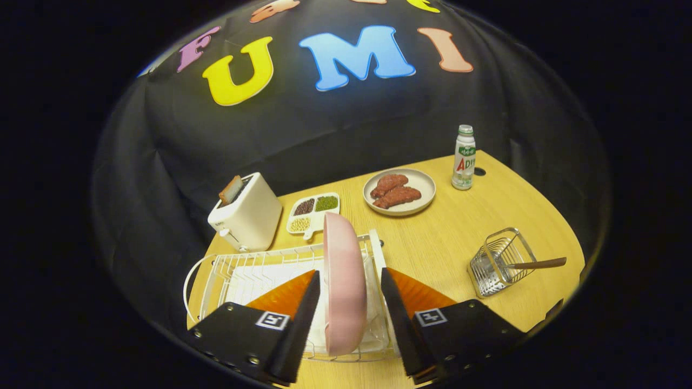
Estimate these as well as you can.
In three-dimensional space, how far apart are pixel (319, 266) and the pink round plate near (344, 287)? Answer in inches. roughly 9.8 in
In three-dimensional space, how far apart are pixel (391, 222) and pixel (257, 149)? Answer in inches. roughly 22.2 in
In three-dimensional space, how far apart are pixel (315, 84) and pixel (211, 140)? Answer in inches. roughly 19.1 in
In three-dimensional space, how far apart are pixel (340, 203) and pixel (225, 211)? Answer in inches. roughly 12.8 in
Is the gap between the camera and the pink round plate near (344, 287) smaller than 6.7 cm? no
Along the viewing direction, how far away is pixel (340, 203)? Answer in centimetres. roughly 53.0 cm
